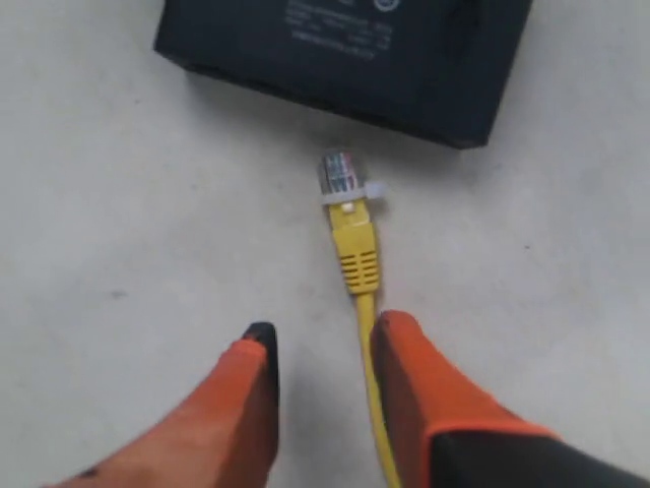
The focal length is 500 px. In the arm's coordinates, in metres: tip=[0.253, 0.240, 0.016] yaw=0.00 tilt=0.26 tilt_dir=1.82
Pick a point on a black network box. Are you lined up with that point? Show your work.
Black network box: at (418, 68)
Spot straight below the gripper: (332, 335)
Error right in the image ≈ 0.019 m
Error up in the image ≈ 0.069 m
Image right, in the arm's axes = (cos(yaw), sin(yaw)) = (cos(0.00), sin(0.00)) = (1.000, 0.000)
Image up, in the arm's axes = (-sin(yaw), cos(yaw)) = (0.000, 1.000)
Move = error right × image right + error up × image up = 0.019 × (1.000, 0.000) + 0.069 × (0.000, 1.000) = (0.019, 0.069) m
Goal = tip + move = (0.253, 0.240) + (0.019, 0.069) = (0.272, 0.309) m
Distance to move = √(0.019² + 0.069²) = 0.072 m
Lined up (within 0.02 m)? 0.072 ≥ 0.02, so no
